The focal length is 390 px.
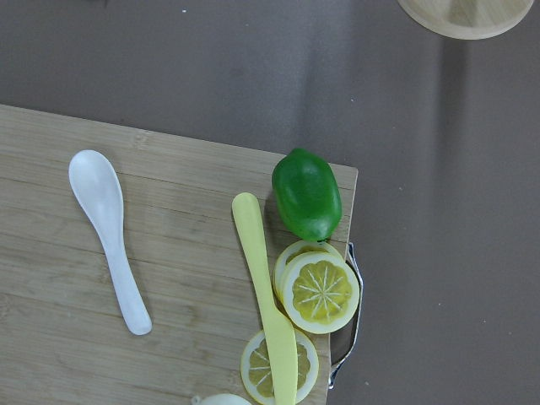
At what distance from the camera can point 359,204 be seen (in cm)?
34.0

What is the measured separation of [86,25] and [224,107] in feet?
0.513

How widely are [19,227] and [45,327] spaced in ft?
0.278

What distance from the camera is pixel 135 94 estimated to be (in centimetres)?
35.6

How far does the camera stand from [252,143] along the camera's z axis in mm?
349

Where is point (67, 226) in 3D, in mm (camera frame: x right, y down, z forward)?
(-167, 21, 321)

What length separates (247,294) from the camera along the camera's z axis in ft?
1.020

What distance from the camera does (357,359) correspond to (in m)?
0.314

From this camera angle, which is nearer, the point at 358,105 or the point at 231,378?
the point at 231,378

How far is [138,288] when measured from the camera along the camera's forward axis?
12.27 inches

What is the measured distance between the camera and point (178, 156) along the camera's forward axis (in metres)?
0.334

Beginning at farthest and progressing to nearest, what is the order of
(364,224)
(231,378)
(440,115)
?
(440,115)
(364,224)
(231,378)

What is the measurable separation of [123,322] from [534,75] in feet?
1.408

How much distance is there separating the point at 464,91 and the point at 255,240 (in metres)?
0.241

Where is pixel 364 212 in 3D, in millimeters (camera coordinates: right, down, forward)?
(82, 10, 339)

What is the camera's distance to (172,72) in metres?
0.361

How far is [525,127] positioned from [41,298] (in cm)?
44.4

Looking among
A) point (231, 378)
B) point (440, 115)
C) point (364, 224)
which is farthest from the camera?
point (440, 115)

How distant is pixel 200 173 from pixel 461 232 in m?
0.230

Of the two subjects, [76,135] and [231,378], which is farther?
[76,135]

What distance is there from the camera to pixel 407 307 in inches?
12.71

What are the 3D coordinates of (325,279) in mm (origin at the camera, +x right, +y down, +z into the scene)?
(42, 60, 296)
